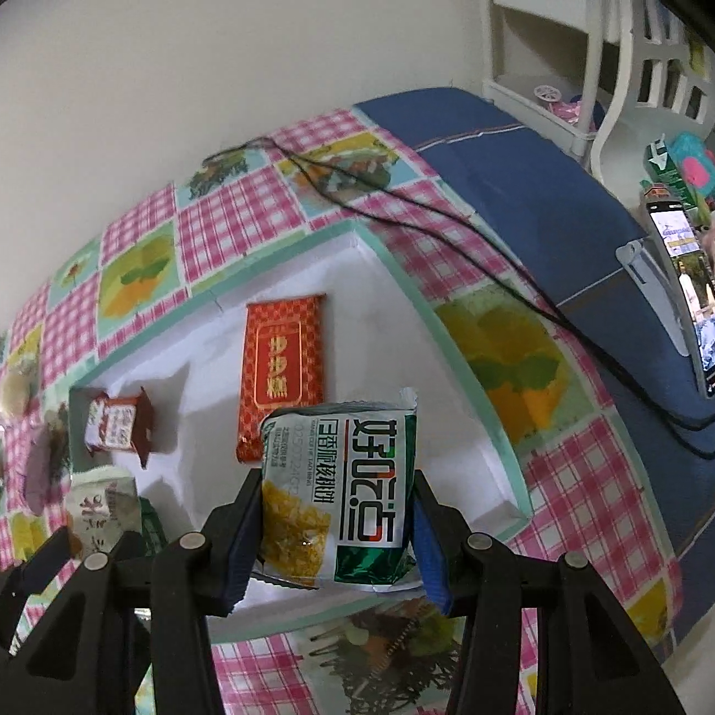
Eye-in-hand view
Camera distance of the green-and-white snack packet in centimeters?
10.1 cm or so.
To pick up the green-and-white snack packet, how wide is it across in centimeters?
4.7 cm
